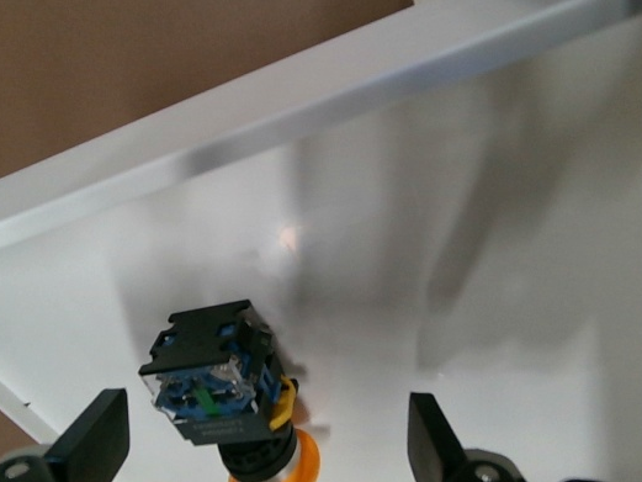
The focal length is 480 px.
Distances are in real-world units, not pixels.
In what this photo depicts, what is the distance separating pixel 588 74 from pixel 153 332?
16.7 cm

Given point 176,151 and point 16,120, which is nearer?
point 176,151

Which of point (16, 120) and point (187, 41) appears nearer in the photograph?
point (187, 41)

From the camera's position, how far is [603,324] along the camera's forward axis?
0.167 m

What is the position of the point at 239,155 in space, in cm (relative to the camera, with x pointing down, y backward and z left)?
(-2.1, -11.7, 2.0)

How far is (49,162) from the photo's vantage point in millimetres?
140

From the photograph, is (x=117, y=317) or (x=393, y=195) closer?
(x=393, y=195)

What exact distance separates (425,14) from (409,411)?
110 millimetres

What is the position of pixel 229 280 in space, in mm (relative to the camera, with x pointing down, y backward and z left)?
(14, -168, 32)

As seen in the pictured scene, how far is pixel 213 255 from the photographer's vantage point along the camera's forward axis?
161 mm

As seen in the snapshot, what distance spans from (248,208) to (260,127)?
0.044 metres

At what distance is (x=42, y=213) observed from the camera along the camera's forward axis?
12.9 centimetres

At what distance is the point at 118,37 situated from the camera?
31.4cm

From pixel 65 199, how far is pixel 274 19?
227 millimetres

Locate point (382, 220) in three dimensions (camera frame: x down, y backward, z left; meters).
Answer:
(-0.007, -0.150, -0.019)

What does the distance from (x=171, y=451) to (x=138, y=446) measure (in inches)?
0.66

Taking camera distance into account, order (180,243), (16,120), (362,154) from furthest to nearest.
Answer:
1. (16,120)
2. (180,243)
3. (362,154)

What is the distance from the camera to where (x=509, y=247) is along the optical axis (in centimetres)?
15.3

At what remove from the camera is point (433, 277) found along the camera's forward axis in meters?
0.162

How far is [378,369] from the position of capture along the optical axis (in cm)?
18.8

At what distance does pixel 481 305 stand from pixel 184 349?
0.102 metres

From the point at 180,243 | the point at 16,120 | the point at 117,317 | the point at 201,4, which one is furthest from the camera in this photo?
the point at 16,120

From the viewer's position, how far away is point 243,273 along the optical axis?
165 mm
